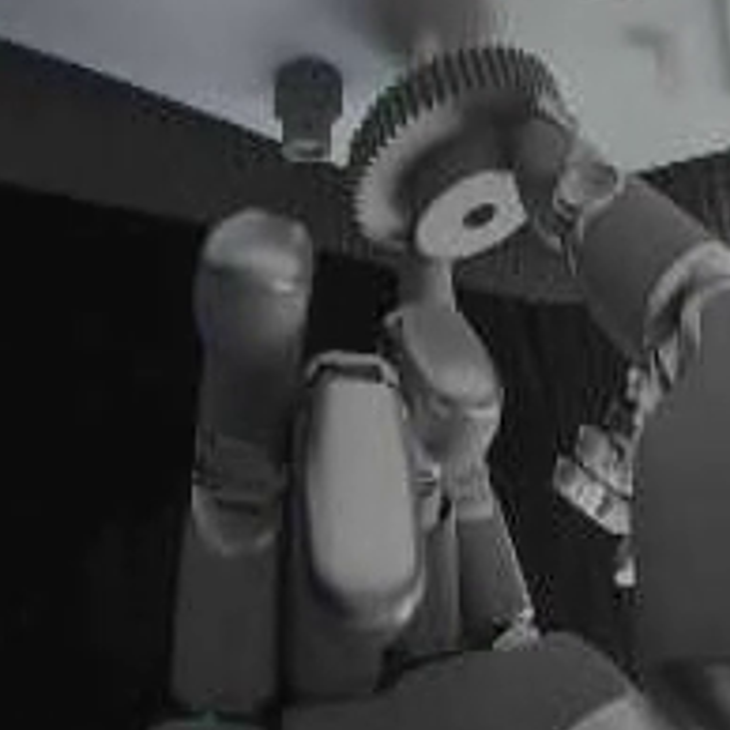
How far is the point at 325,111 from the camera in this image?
155mm

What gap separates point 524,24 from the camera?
0.130 meters

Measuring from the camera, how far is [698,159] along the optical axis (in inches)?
8.49

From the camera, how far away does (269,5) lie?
0.128 metres

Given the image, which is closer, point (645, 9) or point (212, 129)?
point (645, 9)

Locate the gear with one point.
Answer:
(445,167)

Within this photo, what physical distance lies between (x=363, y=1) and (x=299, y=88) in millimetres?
33

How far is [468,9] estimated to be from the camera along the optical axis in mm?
127

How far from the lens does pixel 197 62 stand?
150 millimetres

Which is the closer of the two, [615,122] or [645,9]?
[645,9]

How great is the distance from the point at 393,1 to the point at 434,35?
0.061 ft

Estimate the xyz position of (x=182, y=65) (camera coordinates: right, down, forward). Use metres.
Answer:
(-0.062, -0.073, 0.151)

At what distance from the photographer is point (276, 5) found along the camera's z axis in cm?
12.8

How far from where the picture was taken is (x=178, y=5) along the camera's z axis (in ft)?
0.409

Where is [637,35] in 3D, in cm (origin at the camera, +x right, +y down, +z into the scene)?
(7.8, -8.3, 12.6)

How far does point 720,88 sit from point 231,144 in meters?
0.199

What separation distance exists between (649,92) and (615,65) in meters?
0.025
